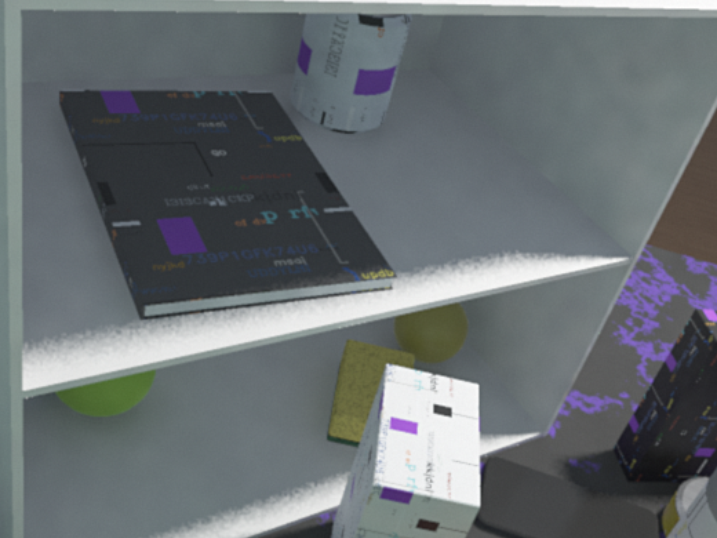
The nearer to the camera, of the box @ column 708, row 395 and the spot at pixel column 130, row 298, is the spot at pixel column 130, row 298.
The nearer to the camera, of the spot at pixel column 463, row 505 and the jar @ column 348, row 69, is the spot at pixel column 463, row 505.
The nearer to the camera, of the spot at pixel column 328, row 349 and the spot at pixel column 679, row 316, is the spot at pixel column 328, row 349.
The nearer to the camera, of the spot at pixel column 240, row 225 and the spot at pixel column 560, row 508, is the spot at pixel column 240, row 225.
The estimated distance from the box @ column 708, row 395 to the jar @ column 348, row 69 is thirty-eight centimetres.
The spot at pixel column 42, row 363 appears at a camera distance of forty-five centimetres.
